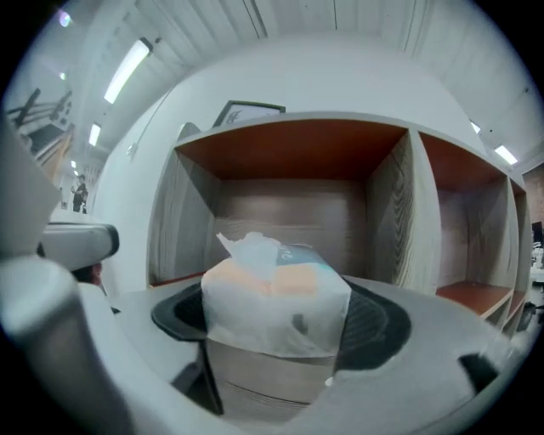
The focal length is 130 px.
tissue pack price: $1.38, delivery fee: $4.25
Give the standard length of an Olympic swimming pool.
50 metres

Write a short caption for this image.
Gripper holding a wrapped pack by empty shelves

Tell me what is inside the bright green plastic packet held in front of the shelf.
The packet isn't bright green; it's mostly white and translucent with some pale orange, and its contents can't be made out for certain.

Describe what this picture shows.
A fisheye view shows a gripper holding a soft, whitish plastic-wrapped pack in front of a wooden shelving unit with empty compartments, in a white room with ceiling lights.

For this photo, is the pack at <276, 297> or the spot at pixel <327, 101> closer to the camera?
The pack at <276, 297>.

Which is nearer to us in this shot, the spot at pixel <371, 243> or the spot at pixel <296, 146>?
The spot at pixel <296, 146>.

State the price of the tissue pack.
$1.38

